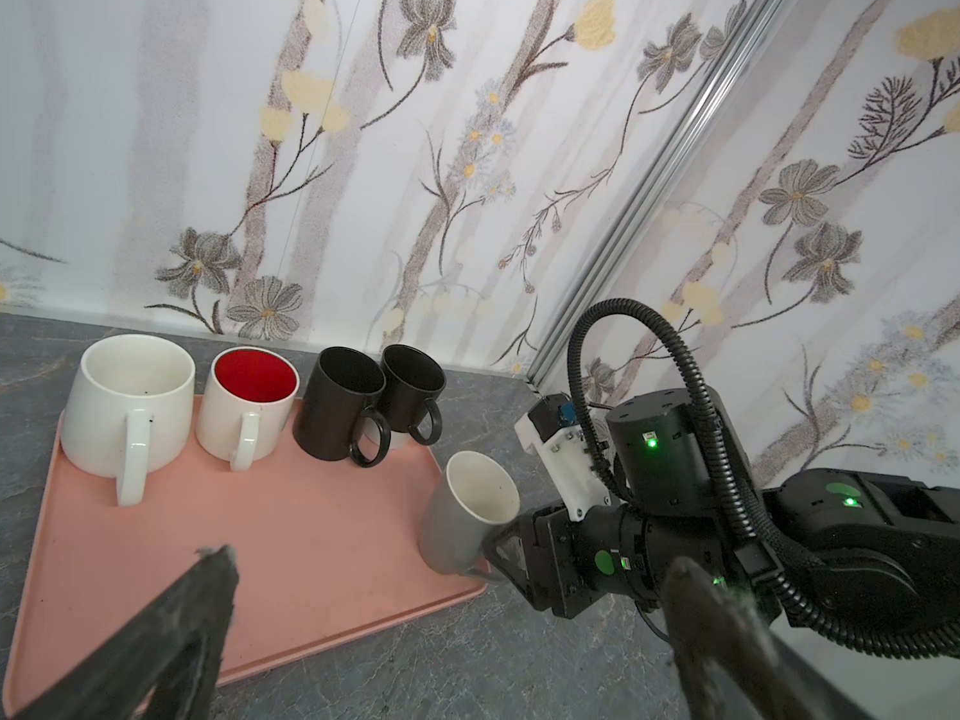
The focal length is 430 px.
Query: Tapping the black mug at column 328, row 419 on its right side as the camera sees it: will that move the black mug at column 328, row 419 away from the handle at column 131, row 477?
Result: no
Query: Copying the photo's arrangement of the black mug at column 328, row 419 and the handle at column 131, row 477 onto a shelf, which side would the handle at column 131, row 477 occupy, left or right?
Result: left
